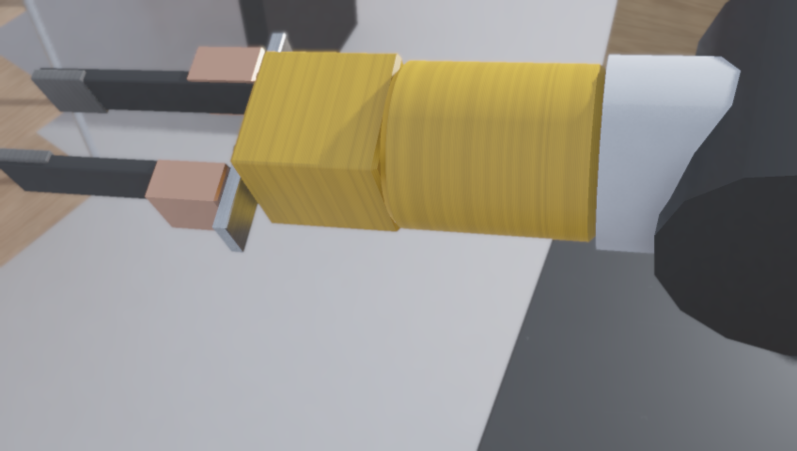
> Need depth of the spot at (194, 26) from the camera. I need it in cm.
224.8cm
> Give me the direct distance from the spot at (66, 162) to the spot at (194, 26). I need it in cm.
199.7cm
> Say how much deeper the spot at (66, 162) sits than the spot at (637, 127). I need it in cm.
7.0cm
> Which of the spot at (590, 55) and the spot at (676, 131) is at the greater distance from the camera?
The spot at (590, 55)
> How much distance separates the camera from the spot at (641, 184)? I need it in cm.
28.2cm
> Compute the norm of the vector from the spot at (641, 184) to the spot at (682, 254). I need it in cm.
2.6cm
